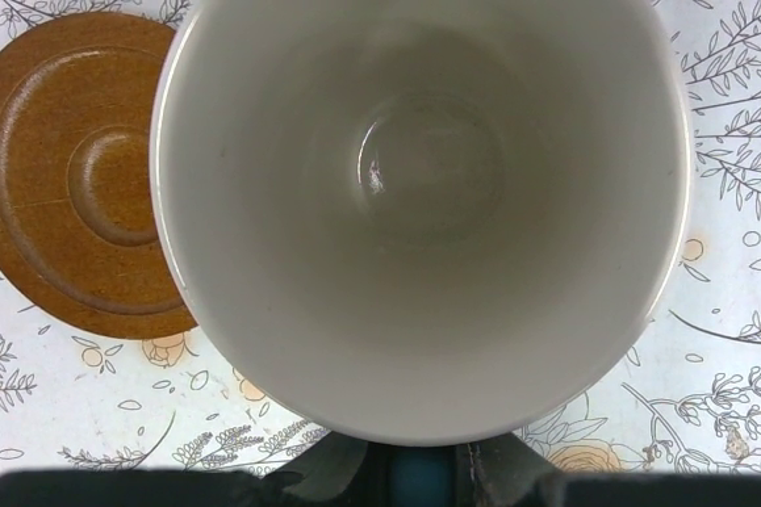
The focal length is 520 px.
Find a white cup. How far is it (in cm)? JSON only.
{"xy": [422, 200], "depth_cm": 15.3}
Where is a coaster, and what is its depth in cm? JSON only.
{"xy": [80, 248], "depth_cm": 18.1}
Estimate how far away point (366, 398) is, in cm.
9.0
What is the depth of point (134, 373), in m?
0.199
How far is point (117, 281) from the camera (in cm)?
18.3
